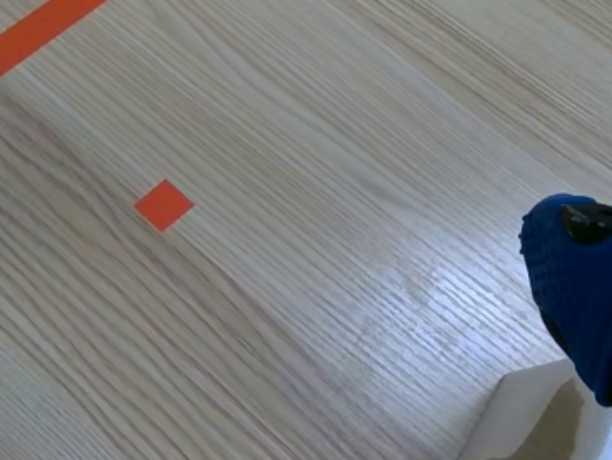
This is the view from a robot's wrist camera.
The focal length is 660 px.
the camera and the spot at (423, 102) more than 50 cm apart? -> no
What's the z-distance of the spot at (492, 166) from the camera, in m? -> about 0.334 m
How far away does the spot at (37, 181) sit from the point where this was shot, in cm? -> about 30.1 cm
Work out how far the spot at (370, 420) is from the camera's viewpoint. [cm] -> about 28.0 cm
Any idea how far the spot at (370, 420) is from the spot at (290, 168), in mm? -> about 123 mm
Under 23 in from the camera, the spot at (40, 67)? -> yes
